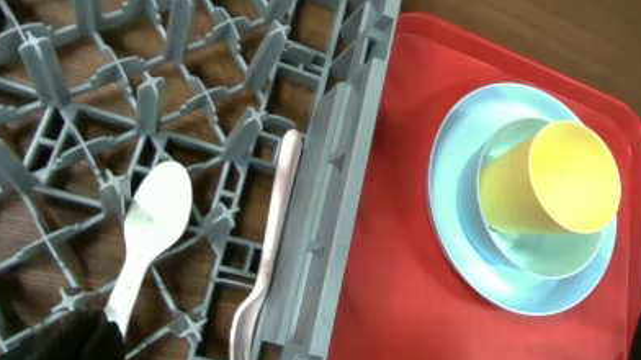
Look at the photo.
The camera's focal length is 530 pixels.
Which one is less deep in the scene, the yellow cup at (548, 184) or the white spoon at (159, 208)?
the white spoon

Please report the distance between the lens and the white utensil at (242, 326). Report lengths in cm.
around 31.3 cm

Width of the yellow cup at (548, 184) greater than 23 cm?
no

